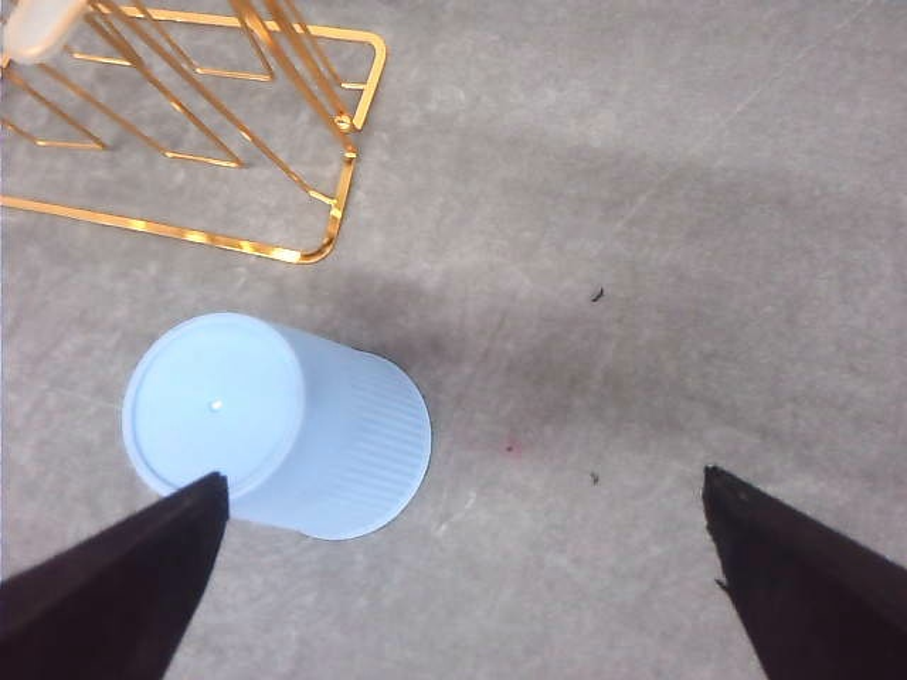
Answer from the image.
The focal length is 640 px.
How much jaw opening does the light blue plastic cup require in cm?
5.8 cm
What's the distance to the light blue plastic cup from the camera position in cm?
18.7 cm
